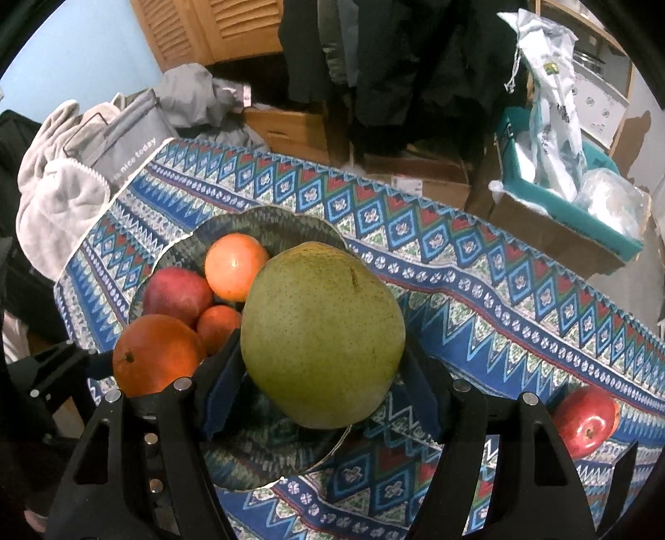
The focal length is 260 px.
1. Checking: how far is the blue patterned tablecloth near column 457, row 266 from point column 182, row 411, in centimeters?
20.5
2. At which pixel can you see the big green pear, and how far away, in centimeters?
column 322, row 332, 8.4 cm
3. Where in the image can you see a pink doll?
Not in this picture
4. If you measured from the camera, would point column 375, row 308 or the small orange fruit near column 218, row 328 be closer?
point column 375, row 308
